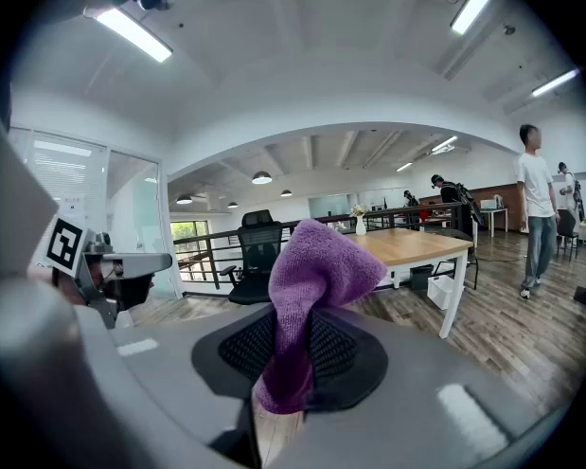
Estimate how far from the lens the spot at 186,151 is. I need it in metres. 1.898 m
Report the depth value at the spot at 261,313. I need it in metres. 0.084 m
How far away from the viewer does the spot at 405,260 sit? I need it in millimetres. 613 mm
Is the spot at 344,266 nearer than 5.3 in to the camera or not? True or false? true
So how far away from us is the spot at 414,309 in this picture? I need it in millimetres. 1158 mm
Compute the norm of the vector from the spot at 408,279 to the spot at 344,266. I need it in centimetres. 233.2 cm
